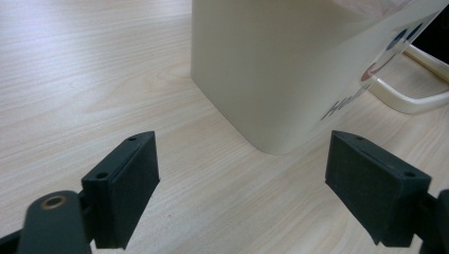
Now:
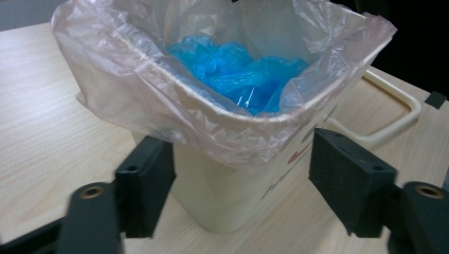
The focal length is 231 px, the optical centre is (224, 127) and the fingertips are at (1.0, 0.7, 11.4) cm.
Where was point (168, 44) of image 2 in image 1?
out of view
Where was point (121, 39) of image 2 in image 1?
out of view
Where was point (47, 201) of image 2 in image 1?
[108, 100]
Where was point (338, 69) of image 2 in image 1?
out of view
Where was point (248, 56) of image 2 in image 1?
out of view
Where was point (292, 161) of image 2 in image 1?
[363, 80]
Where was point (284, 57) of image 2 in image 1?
out of view
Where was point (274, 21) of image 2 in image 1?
out of view
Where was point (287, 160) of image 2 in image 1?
[361, 73]
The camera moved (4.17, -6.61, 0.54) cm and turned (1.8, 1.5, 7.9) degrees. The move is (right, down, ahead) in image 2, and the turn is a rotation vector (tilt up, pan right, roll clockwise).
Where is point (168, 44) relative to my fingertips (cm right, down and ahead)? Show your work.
In image 1: out of view, so can't triangulate
Estimated depth ~ 19.6 cm
Right of the camera = (x - centre x) * depth / focal length = (168 - 224) * 19.6 / 231 = -4.8 cm
Down from the camera = (y - centre y) * depth / focal length = (44 - 127) * 19.6 / 231 = -7.0 cm
Offset = (right, down, depth) - fingertips = (-4.8, -7.0, 19.6) - (1.0, 0.7, 11.4) = (-5.8, -7.7, 8.2) cm
Between the fingers? no
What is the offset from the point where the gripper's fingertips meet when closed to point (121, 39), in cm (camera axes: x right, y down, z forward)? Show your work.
In image 1: out of view, so can't triangulate
Estimated depth ~ 9.8 cm
Right of the camera = (x - centre x) * depth / focal length = (121 - 224) * 9.8 / 231 = -4.4 cm
Down from the camera = (y - centre y) * depth / focal length = (39 - 127) * 9.8 / 231 = -3.7 cm
Offset = (right, down, depth) - fingertips = (-4.4, -3.7, 9.8) - (1.0, 0.7, 11.4) = (-5.4, -4.4, -1.6) cm
Between the fingers? no
